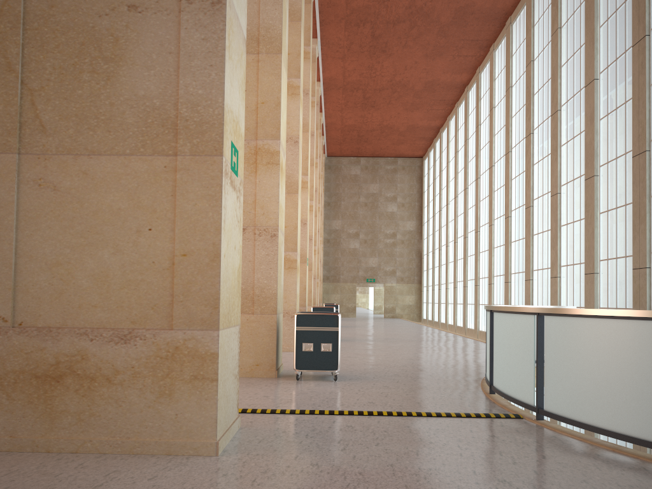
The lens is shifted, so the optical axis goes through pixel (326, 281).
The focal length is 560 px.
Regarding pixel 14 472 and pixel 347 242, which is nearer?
pixel 14 472

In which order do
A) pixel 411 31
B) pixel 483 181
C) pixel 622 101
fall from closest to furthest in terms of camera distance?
pixel 622 101
pixel 411 31
pixel 483 181

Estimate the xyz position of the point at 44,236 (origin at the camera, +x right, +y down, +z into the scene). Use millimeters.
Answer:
(-3350, -535, 6715)

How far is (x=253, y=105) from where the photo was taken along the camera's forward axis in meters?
13.4

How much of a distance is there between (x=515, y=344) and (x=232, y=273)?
512cm

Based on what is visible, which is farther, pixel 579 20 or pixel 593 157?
pixel 579 20

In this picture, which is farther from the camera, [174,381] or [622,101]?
[622,101]

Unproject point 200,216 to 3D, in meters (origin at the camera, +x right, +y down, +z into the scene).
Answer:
(-1.48, -0.76, 6.67)

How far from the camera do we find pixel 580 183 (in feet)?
71.0

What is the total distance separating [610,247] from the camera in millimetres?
19251

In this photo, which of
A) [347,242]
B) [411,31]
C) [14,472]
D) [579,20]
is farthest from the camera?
[347,242]

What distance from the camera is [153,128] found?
22.1ft

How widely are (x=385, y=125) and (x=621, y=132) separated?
32585mm

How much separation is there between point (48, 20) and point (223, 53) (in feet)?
7.14

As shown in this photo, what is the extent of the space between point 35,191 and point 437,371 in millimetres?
10866

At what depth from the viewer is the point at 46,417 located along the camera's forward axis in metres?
6.61

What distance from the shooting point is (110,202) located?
6.72 m

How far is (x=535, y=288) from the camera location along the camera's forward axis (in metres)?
26.3

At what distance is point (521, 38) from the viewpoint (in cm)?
2901

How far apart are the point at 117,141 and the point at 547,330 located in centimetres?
659

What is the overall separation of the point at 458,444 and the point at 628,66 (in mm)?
16399

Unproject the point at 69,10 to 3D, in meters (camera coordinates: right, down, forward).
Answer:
(-3.09, -3.27, 6.80)

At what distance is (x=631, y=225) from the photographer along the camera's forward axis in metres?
17.9
